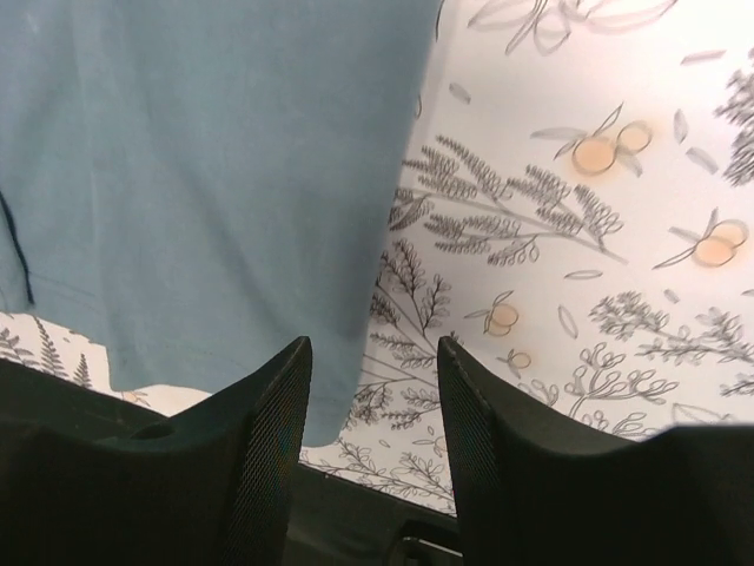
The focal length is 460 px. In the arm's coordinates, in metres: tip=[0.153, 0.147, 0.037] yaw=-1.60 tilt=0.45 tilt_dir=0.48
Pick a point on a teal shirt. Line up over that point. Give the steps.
Teal shirt: at (203, 150)
Going straight down, the gripper lands at: (391, 306)
Gap right in the image ≈ -0.067 m
Gap up in the image ≈ 0.054 m
Image right, in the arm's axes = (cos(yaw), sin(yaw)) = (cos(-1.60), sin(-1.60)) = (-0.029, -1.000)
Image up, in the arm's axes = (-sin(yaw), cos(yaw)) = (1.000, -0.029)
Move = gap right · image right + gap up · image up = -0.067 · (-0.029, -1.000) + 0.054 · (1.000, -0.029) = (0.056, 0.065) m
Goal = tip + move = (0.153, 0.147) + (0.056, 0.065) = (0.209, 0.212) m
Length of the move = √(0.056² + 0.065²) = 0.086 m
Lined up already (within 0.02 m)? 0.086 ≥ 0.02, so no
